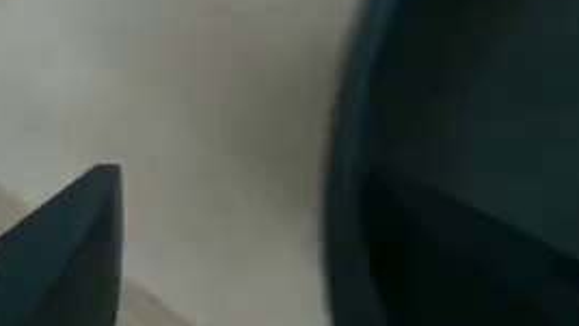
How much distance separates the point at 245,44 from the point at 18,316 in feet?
0.348

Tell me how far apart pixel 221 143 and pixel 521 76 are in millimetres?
65

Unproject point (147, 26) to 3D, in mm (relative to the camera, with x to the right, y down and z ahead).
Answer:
(-32, -31, 154)

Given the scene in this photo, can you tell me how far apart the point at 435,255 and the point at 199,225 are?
0.085m

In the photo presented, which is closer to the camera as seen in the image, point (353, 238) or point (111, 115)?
point (353, 238)

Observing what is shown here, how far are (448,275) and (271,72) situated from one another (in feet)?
0.274

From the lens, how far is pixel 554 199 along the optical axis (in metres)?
0.150

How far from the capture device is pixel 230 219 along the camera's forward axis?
0.166m

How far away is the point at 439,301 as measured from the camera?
8.9 centimetres

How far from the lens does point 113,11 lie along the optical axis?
0.153m

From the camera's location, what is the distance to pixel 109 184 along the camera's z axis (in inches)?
3.68

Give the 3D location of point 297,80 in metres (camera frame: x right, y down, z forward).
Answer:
(0.001, -0.019, 0.161)

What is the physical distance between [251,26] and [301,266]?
57 millimetres

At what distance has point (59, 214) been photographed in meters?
0.082

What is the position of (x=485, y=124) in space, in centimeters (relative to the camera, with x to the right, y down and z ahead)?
(3.7, -0.8, 14.2)

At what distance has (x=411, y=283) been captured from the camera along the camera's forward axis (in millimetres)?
95

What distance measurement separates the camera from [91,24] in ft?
0.501

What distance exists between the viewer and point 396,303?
0.100 m
